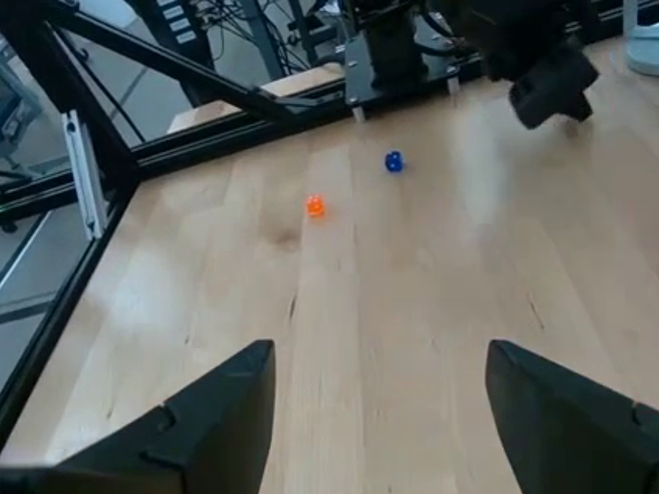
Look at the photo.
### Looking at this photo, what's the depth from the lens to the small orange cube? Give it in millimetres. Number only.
456

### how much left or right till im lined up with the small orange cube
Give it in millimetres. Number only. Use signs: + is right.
-33

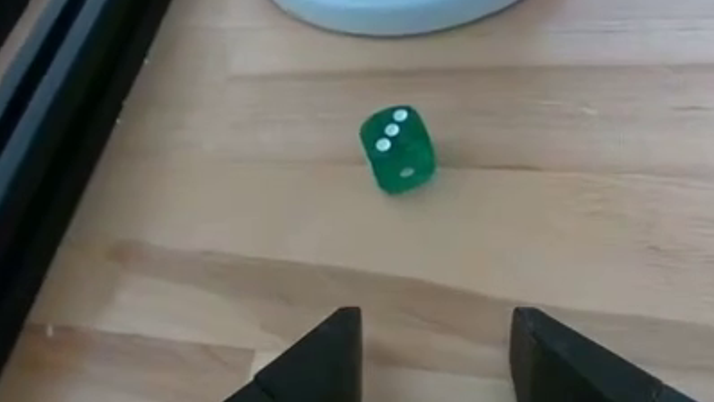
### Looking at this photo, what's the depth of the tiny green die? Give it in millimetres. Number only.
122

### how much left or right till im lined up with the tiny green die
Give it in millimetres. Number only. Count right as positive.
-7

